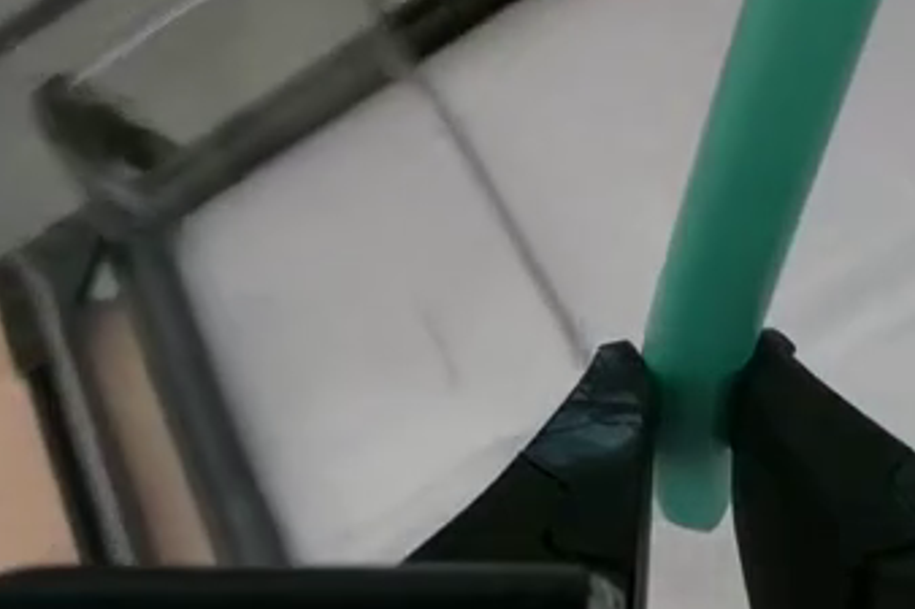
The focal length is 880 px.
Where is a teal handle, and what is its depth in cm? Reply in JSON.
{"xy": [816, 25], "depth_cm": 7.0}
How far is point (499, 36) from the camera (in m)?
0.413
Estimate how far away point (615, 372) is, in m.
0.095
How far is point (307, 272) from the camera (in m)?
0.392
